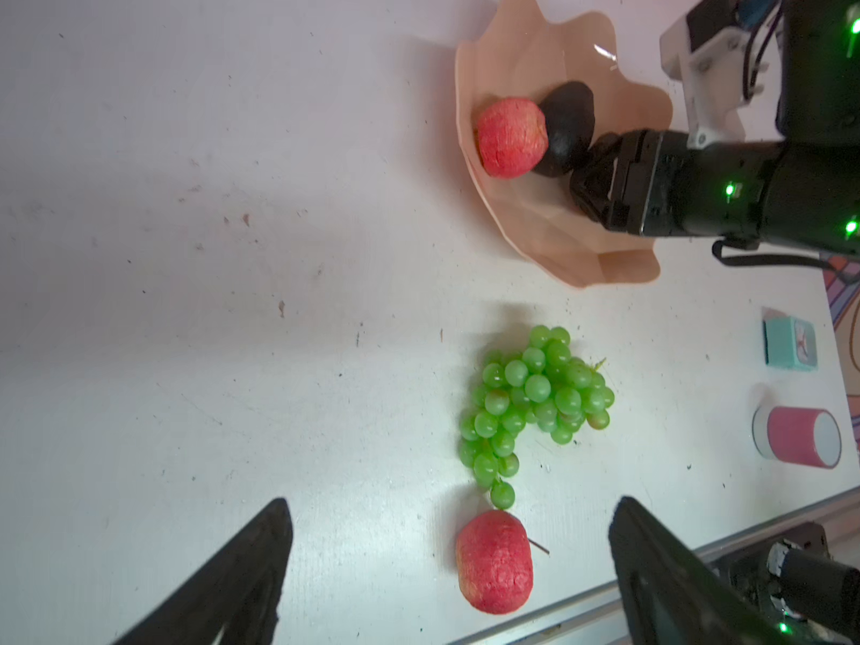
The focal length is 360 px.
Prompt: Could you estimate how far the bowl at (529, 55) is from the fingertips of the gripper?
(A) 9 inches
(B) 15 inches
Response: B

